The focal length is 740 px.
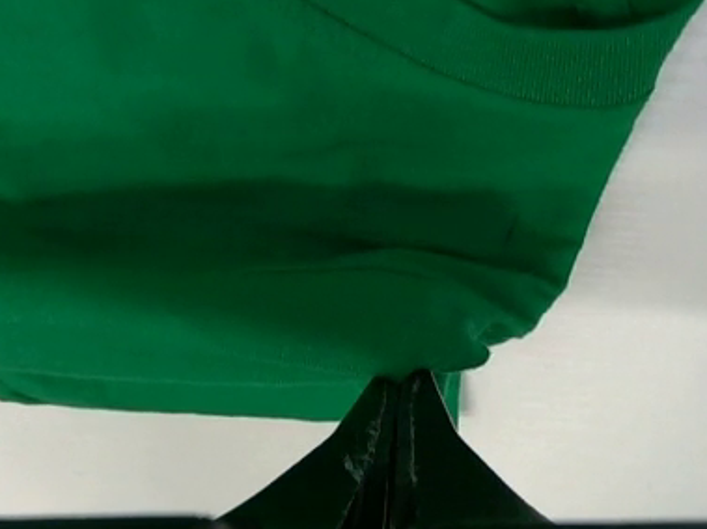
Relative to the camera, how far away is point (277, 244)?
0.690 ft

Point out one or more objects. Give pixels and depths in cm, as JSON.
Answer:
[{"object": "collar", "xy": [562, 62], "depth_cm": 16.0}]

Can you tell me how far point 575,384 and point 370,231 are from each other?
9.0 centimetres

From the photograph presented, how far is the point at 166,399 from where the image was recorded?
0.261 meters

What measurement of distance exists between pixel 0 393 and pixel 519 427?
0.185 meters

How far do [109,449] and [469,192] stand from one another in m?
0.199

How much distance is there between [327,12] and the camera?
169mm

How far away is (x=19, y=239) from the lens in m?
0.224

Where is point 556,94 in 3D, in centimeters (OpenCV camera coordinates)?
(4.6, -3.9, 16.5)

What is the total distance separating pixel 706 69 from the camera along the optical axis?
0.160 m

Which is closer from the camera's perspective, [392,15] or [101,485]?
[392,15]

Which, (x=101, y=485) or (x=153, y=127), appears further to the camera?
(x=101, y=485)

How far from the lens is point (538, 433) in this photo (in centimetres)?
25.7

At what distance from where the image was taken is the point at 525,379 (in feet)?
0.784

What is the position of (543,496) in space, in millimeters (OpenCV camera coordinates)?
(76, 92, 284)

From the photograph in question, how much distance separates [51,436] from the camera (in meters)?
0.309

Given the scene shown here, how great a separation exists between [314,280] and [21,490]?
8.63 inches

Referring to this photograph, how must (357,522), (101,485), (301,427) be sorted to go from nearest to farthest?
(357,522)
(301,427)
(101,485)
